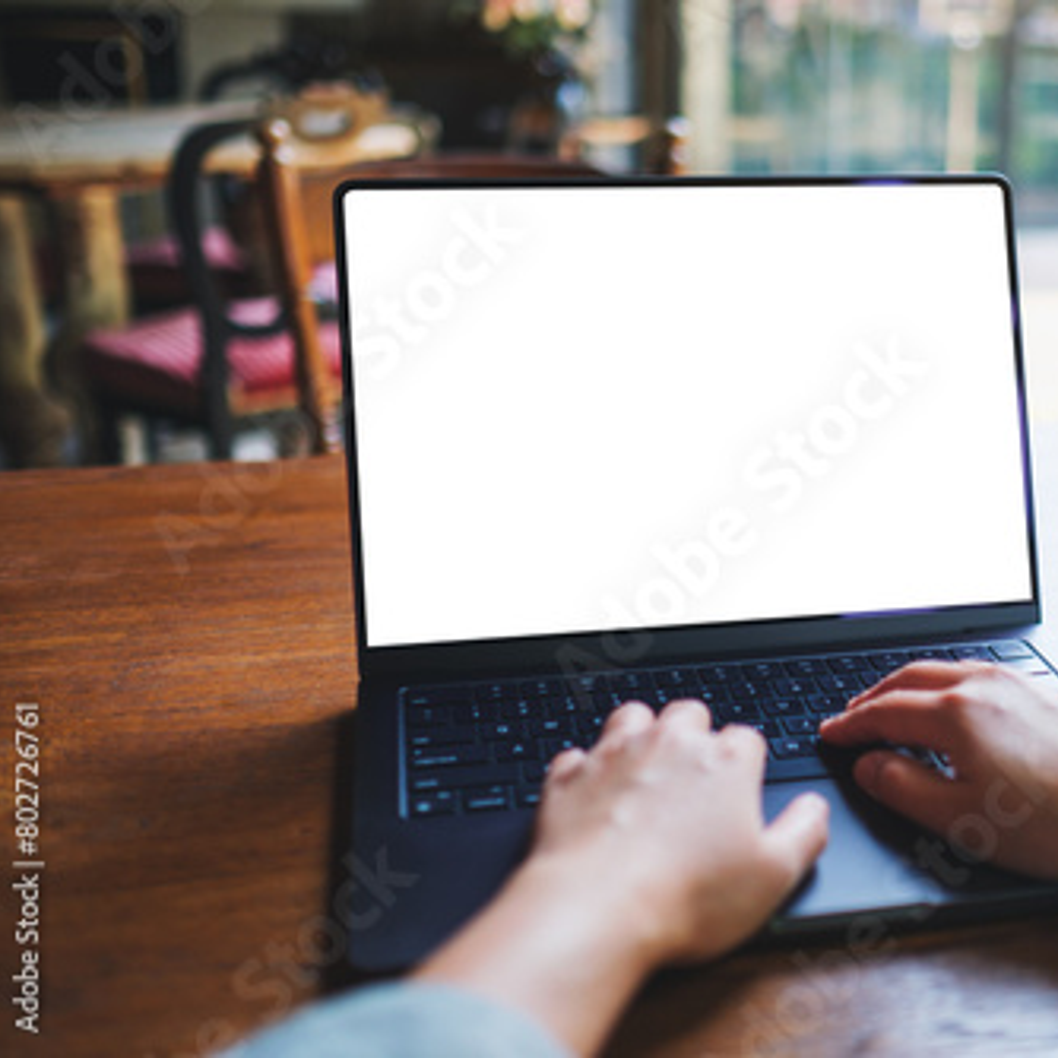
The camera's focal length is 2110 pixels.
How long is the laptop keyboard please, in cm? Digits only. 26
